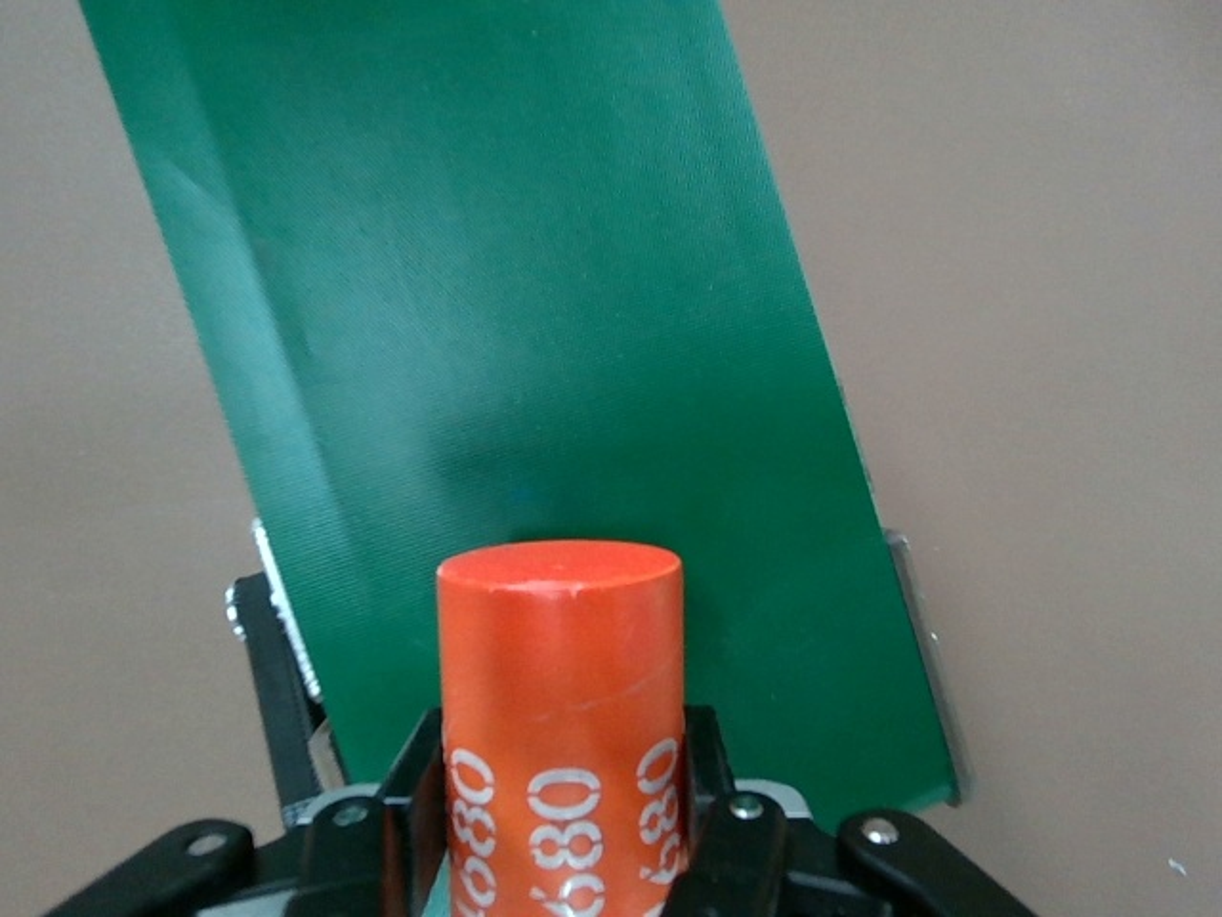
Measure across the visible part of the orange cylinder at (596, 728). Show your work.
True size ≈ 4.2 cm
Opposite edges: (444, 731), (683, 727)
Size in pixels = √((683 - 444)² + (731 - 727)²) = 239 px
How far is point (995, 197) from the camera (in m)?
0.27
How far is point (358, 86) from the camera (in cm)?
17.9
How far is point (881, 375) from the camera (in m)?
0.27
